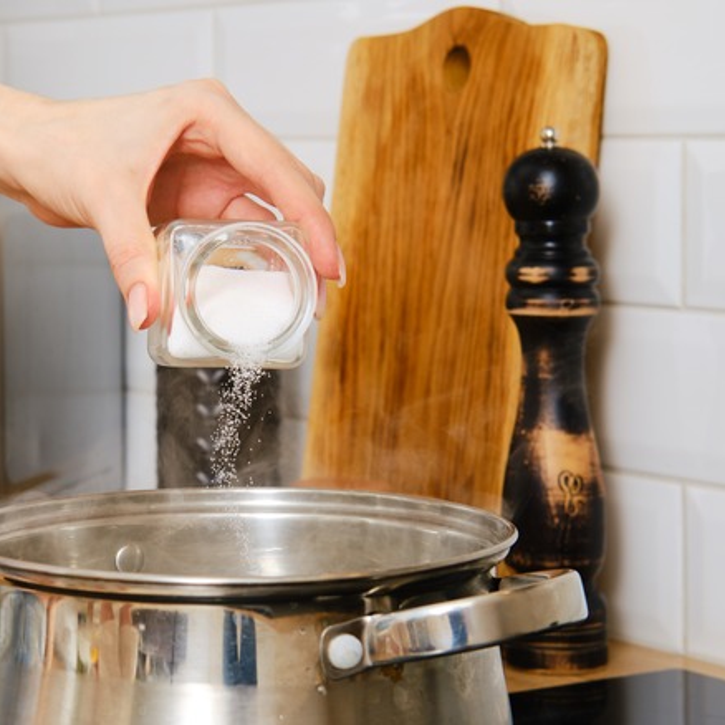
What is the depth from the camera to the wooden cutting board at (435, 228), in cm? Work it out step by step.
Edges: (486, 9), (429, 496)
Real size across the line of sight ~ 34.3 cm
Size in the image = sqrt((486 - 429)**2 + (496 - 9)**2) = 490 px
Focal length ~ 1580 px
Distance = focal length * real size / size in the image = 1580 * 34.3 / 490 = 110.6 cm
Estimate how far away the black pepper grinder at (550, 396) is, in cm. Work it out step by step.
Edges: (553, 130), (556, 669)
Real size across the line of sight ~ 32.9 cm
Size in the image = sqrt((556 - 553)**2 + (669 - 130)**2) = 539 px
Distance = focal length * real size / size in the image = 1580 * 32.9 / 539 = 96.4 cm
